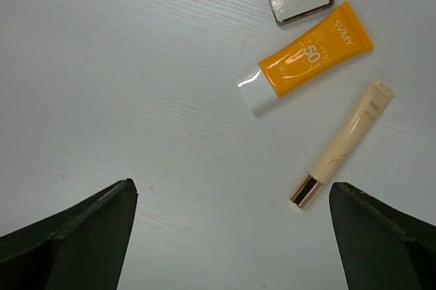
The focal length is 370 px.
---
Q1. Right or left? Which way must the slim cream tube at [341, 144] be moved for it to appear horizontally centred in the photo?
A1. Left.

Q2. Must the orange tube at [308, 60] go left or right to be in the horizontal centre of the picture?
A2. Left.

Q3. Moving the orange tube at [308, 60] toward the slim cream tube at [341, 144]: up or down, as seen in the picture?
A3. Down.

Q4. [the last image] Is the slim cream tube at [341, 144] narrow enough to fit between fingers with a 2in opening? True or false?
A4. True.

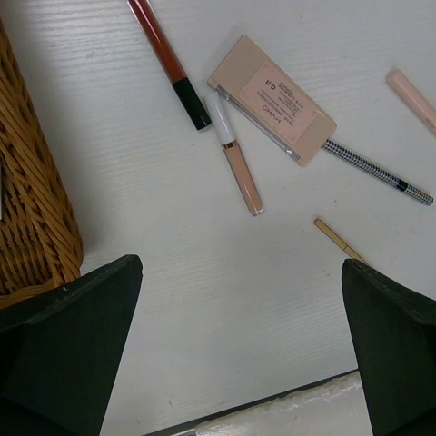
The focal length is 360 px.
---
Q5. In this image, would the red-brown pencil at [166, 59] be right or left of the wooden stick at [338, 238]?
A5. Left.

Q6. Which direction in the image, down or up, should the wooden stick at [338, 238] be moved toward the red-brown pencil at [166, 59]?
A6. Up.

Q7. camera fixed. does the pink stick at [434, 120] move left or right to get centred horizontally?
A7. Left.

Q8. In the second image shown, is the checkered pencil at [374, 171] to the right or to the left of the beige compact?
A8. Right.

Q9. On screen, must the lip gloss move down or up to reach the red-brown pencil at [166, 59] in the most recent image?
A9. Up.

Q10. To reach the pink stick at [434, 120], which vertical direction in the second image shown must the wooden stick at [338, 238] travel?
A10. Up.

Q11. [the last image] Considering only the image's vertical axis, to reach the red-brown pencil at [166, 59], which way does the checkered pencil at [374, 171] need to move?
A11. Up.

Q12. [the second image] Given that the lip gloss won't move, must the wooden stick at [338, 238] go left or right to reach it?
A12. Left.

